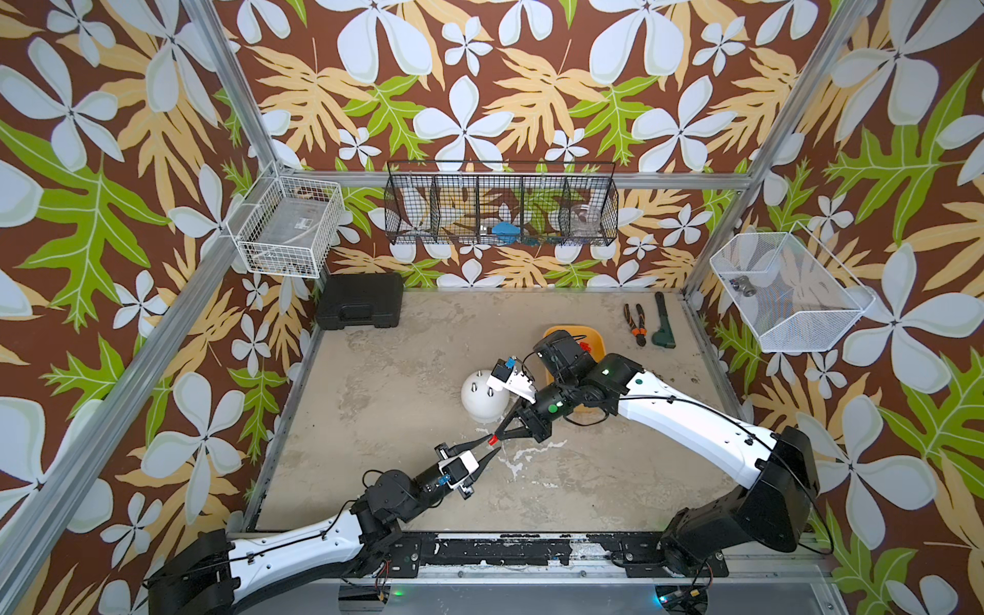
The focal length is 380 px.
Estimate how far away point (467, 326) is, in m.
1.142
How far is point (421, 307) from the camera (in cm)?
119.4
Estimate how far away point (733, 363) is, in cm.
105.2
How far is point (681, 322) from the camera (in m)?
1.155
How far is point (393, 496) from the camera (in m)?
0.569
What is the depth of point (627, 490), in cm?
84.1
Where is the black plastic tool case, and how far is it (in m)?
(364, 300), 1.206 m
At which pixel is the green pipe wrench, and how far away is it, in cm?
(664, 336), 110.2 cm
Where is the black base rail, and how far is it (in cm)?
(637, 555), 75.6 cm
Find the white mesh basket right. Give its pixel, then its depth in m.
(761, 271), 0.916 m
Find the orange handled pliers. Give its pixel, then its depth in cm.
(640, 332), 110.7 cm
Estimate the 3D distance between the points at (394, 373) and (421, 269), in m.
0.365
